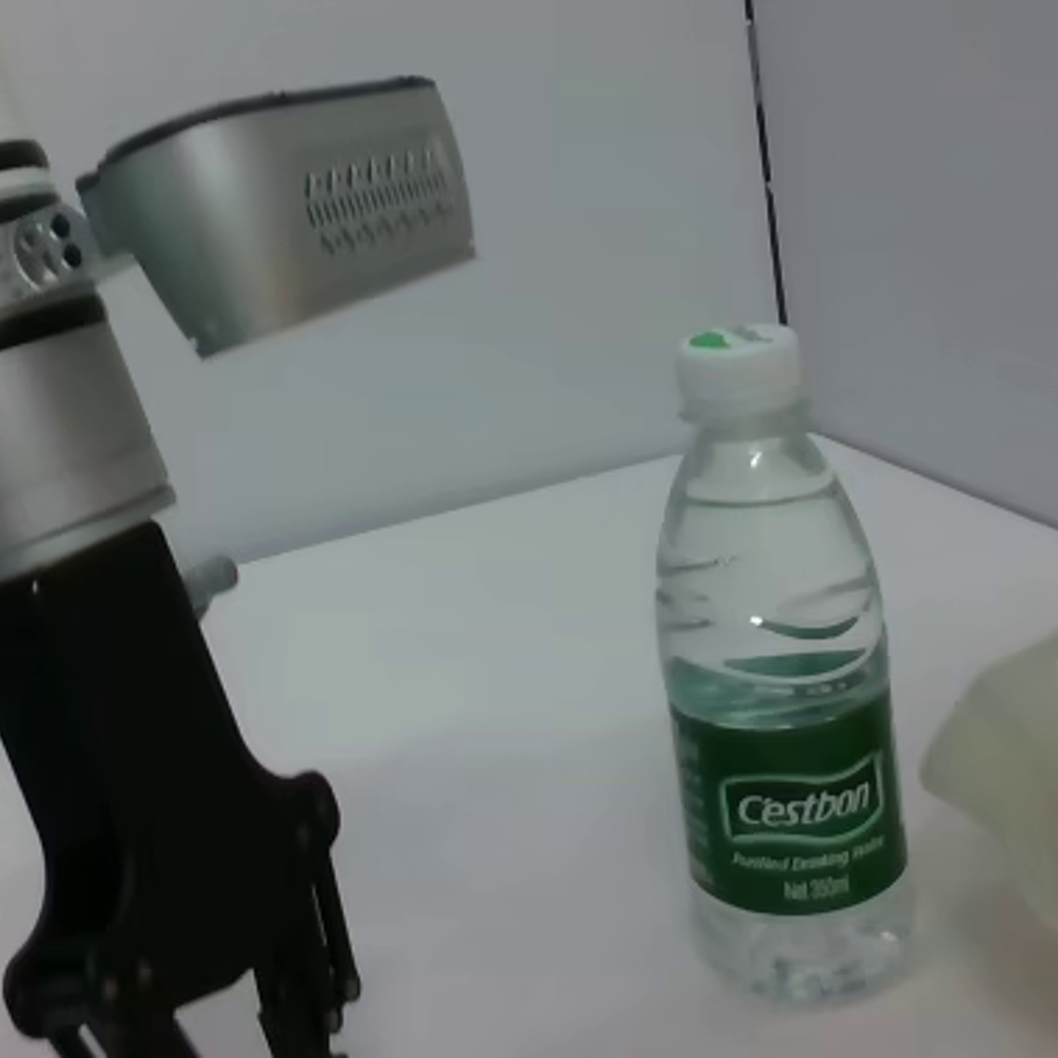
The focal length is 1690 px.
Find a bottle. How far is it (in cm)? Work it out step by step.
Location: (780, 693)
Edges: (740, 331), (810, 1000)
Size in pixels = sqrt((810 - 740)^2 + (1000 - 331)^2) = 673 px
Real size: about 18.0 cm
Distance = focal length * real size / size in pixels = 1690 * 18.0 / 673 = 45.2 cm
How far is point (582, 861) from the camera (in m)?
0.55
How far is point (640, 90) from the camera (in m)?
0.91
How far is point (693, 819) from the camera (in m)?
0.46
